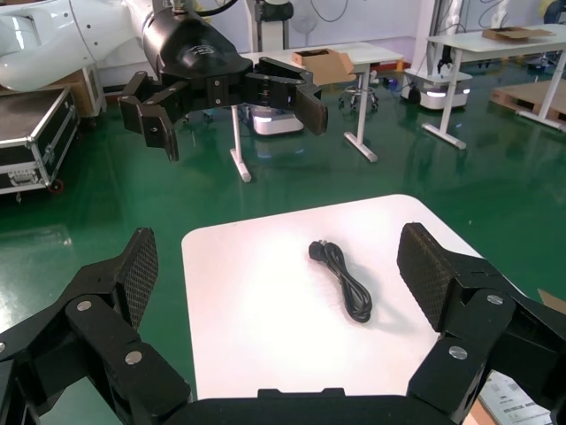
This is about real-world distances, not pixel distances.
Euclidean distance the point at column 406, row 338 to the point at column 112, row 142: 3.22 m.
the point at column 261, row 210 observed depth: 2.35 m.
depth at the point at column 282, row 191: 2.54 m.
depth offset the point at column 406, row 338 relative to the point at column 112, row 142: -2.61 m.
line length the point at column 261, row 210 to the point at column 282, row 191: 0.26 m.
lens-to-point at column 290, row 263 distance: 0.80 m.
